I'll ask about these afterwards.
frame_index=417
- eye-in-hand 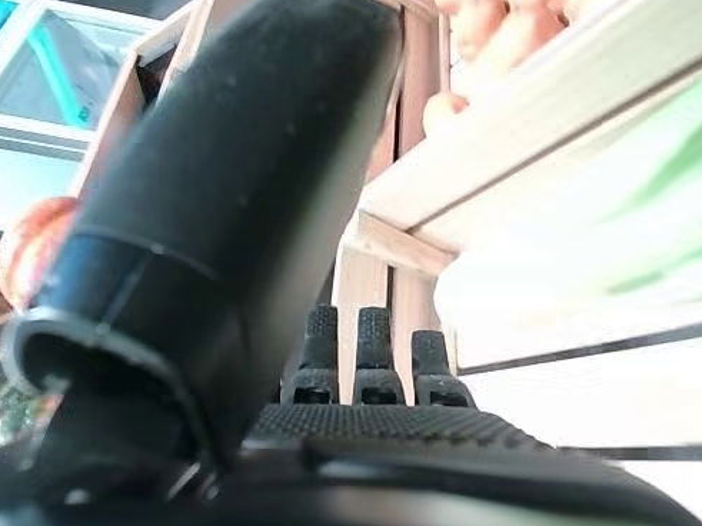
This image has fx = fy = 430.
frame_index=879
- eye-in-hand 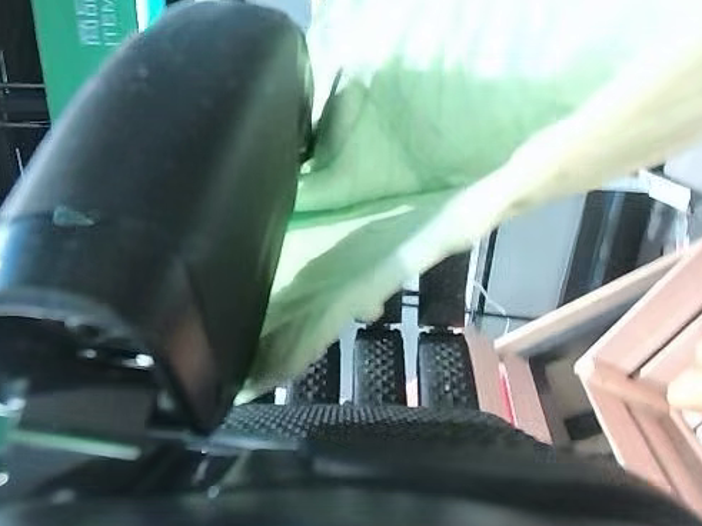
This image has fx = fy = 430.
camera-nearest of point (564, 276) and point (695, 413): Point (695, 413)
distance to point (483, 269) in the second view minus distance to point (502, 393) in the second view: 115.6 centimeters
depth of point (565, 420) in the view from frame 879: 54.1 centimeters
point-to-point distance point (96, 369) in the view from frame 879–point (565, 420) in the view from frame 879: 59.7 centimeters
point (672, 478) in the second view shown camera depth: 46.0 centimeters
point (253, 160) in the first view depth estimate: 6.2 centimeters
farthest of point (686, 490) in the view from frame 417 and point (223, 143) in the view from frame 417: Point (686, 490) in the view from frame 417
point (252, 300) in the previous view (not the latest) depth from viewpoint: 5.8 centimeters
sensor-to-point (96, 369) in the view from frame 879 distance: 5.6 centimeters
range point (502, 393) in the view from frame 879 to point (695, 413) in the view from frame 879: 26.5 centimeters
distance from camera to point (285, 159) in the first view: 6.4 centimeters
